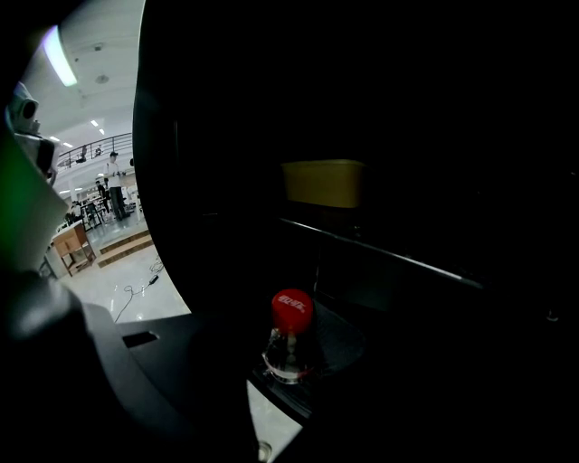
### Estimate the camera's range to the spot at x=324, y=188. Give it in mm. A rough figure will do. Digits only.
134

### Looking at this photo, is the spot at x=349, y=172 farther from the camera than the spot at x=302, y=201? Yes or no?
No.

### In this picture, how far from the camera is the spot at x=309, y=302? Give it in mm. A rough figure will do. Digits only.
97

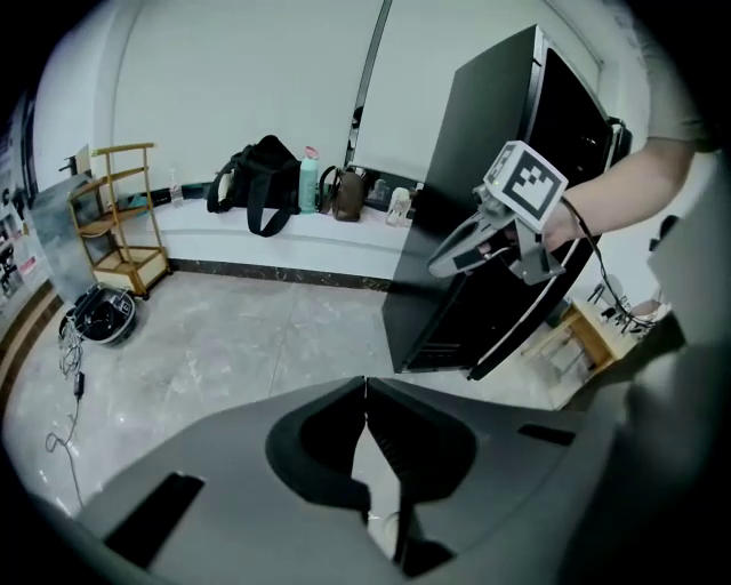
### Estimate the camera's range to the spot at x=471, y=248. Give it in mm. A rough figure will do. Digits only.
176

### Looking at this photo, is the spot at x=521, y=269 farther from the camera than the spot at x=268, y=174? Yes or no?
No.

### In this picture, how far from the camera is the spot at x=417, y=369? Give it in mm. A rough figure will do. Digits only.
640

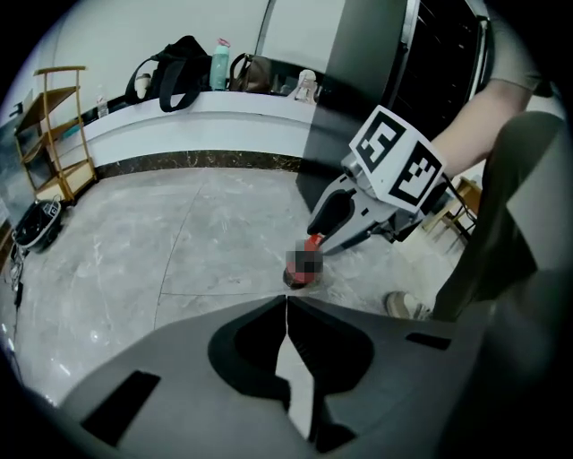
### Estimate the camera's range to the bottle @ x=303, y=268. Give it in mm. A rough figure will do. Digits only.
234

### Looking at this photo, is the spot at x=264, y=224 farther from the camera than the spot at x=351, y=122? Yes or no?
Yes.

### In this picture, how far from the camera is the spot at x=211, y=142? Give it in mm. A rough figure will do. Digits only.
587

